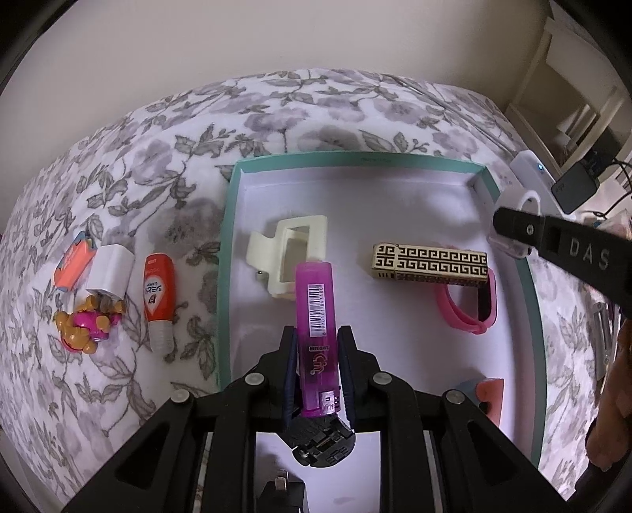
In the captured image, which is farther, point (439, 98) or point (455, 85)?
point (455, 85)

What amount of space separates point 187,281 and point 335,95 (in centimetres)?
27.9

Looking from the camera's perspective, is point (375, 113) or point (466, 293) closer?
point (466, 293)

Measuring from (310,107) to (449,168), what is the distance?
17.2 centimetres

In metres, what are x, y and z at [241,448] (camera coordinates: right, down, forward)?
(-0.019, 0.046, 0.048)

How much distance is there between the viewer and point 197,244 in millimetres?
180

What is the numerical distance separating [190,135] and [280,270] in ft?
0.720

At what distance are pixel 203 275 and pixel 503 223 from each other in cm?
21.2

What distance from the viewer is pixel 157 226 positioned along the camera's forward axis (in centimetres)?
18.7

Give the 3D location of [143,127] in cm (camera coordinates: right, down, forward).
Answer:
(-26.2, -22.0, 25.1)

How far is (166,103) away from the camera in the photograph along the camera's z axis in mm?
271

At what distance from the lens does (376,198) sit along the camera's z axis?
7.48 inches

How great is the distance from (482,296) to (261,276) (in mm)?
165

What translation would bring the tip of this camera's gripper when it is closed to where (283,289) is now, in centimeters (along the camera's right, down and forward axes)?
(-1.8, -2.4, 0.9)

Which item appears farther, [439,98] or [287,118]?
[439,98]

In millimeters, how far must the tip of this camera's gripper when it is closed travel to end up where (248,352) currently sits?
51

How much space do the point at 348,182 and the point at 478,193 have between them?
0.446 ft

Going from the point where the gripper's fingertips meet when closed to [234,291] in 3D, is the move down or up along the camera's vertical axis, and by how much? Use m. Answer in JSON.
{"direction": "up", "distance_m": 0.021}

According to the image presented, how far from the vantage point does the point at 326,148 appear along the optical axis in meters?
0.212

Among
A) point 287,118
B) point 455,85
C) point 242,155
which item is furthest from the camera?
point 455,85

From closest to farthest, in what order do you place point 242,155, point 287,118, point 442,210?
point 442,210
point 242,155
point 287,118

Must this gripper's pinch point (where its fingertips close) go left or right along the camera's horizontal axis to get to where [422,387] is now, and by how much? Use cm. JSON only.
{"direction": "right", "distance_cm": 7.3}

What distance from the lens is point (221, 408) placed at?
6.2cm

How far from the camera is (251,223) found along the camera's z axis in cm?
18.2

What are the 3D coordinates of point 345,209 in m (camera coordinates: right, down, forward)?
(0.024, -0.048, 0.186)

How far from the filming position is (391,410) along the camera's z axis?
63 millimetres

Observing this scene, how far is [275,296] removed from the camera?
14.4 cm
